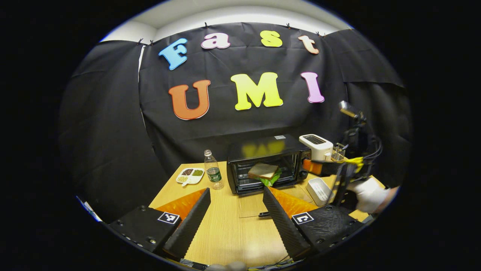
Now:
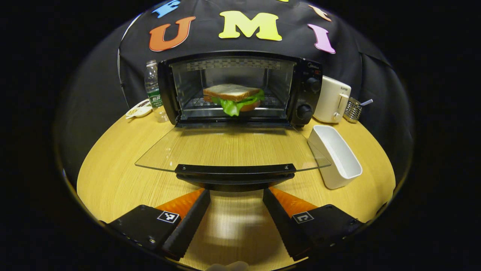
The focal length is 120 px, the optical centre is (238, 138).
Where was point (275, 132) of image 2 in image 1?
[289, 187]
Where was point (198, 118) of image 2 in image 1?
[248, 188]
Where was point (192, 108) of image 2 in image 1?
[243, 183]
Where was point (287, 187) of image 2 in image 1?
hidden
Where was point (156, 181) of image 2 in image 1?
[238, 223]
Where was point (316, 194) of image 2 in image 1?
hidden
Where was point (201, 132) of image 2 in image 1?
[251, 194]
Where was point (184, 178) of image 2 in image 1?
[265, 215]
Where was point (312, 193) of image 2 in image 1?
hidden
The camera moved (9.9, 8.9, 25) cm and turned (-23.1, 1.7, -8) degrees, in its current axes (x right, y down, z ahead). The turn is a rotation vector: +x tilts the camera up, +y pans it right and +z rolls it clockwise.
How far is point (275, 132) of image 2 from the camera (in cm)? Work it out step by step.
Same point in image 1: (289, 187)
Lens distortion: too large to triangulate
Depth: about 26.2 cm
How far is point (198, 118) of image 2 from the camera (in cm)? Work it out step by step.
Same point in image 1: (248, 188)
Lens distortion: too large to triangulate
Depth: about 25.2 cm
